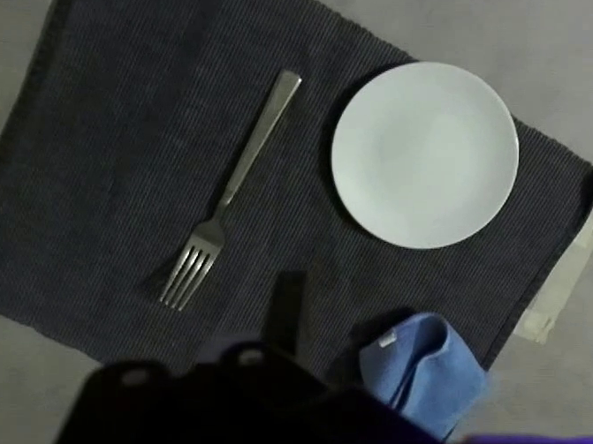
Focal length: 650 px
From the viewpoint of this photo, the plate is 49 centimetres away.
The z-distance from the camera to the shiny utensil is 50 centimetres.
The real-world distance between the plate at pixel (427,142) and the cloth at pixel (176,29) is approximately 20 centimetres.
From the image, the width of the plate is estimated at 14 centimetres.
